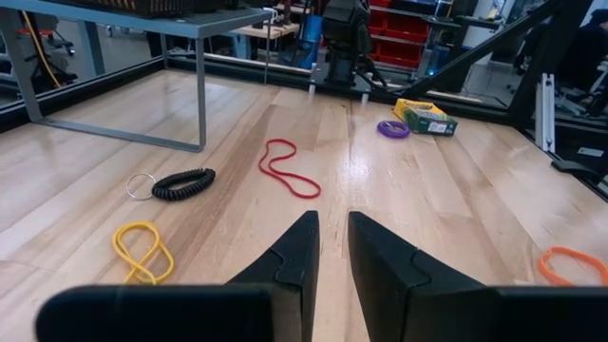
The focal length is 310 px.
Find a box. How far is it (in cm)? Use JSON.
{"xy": [423, 117], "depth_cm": 49.9}
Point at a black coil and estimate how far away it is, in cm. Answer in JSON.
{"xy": [201, 176], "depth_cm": 30.9}
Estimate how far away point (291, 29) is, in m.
2.073
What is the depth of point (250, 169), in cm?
34.1
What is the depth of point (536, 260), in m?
0.274
